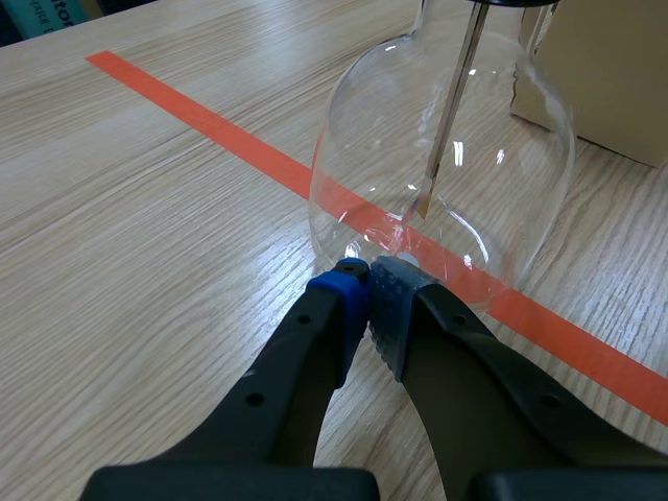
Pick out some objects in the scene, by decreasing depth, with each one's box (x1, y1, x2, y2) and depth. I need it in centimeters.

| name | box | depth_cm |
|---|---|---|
| brown cardboard box | [512, 0, 668, 167] | 22.9 |
| orange tape strip | [88, 51, 668, 426] | 15.8 |
| thin metal rod | [413, 2, 488, 218] | 11.0 |

